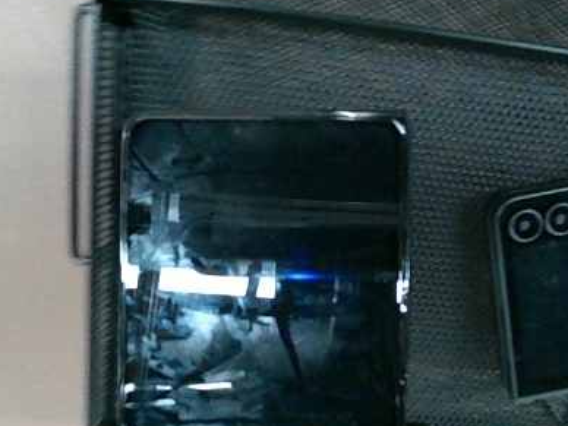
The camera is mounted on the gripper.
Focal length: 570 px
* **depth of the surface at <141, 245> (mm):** 148
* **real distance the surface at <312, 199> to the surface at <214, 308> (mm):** 38
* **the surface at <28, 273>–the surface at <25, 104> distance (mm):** 100
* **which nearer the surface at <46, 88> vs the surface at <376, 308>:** surface at <376, 308>
